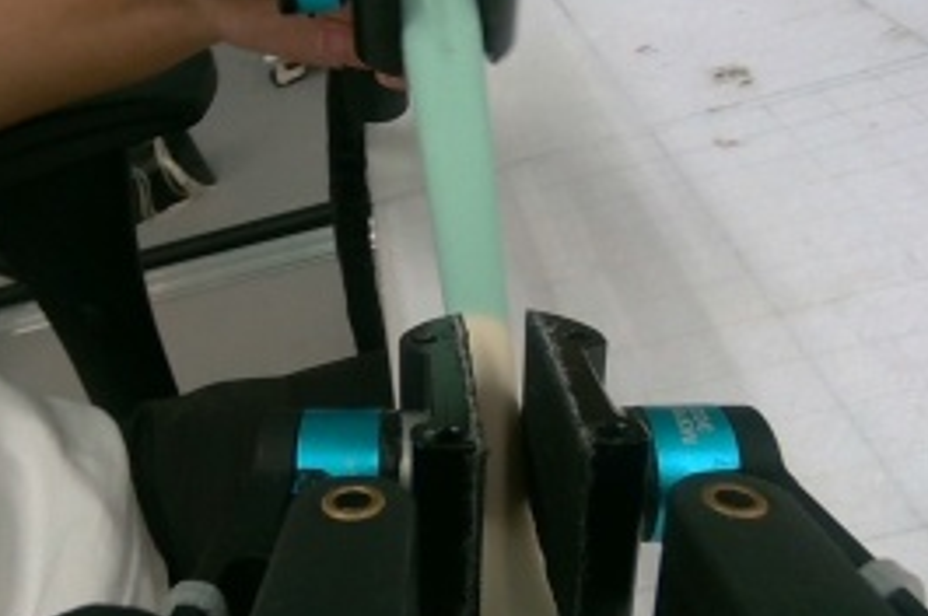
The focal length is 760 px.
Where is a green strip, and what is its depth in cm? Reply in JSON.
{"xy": [446, 61], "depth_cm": 12.7}
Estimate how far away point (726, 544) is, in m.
0.061
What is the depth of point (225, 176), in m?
1.710
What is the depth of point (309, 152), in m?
1.696
